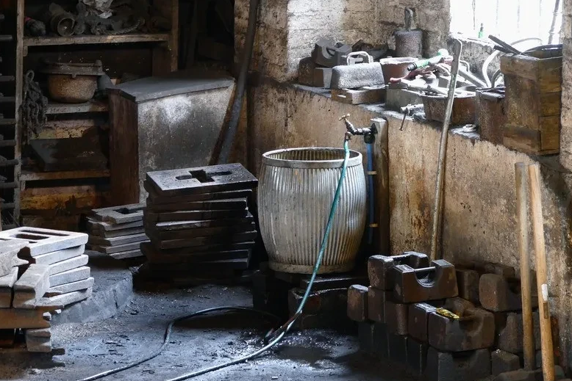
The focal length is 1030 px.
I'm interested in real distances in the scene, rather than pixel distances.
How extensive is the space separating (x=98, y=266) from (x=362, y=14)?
2622mm

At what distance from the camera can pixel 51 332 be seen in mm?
5574

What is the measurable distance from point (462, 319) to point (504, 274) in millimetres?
338

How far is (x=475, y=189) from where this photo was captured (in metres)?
5.26

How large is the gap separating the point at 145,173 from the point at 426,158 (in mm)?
2599

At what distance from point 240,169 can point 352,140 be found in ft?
2.76

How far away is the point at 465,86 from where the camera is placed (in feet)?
19.6

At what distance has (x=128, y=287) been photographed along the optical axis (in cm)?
628

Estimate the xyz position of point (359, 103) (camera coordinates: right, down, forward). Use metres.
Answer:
(0.46, -0.54, 6.42)

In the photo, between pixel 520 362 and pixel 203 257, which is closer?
pixel 520 362

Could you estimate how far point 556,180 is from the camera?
182 inches

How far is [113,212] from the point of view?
700cm

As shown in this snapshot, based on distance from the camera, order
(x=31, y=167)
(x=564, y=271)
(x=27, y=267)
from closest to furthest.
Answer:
(x=564, y=271)
(x=27, y=267)
(x=31, y=167)

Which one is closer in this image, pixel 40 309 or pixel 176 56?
pixel 40 309

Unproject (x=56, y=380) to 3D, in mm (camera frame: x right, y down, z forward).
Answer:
(-1125, 933, 5030)

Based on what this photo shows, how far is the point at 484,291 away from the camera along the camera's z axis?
4884mm

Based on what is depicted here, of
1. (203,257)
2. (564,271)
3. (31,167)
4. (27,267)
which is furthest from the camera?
(31,167)

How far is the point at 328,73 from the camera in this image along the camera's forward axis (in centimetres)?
698

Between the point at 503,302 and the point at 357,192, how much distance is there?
1.24 meters

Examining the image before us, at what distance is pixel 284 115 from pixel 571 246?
3.19 metres

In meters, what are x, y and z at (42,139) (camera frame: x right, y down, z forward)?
(-1.91, -0.40, 8.03)

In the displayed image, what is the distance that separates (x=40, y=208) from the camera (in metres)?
8.05
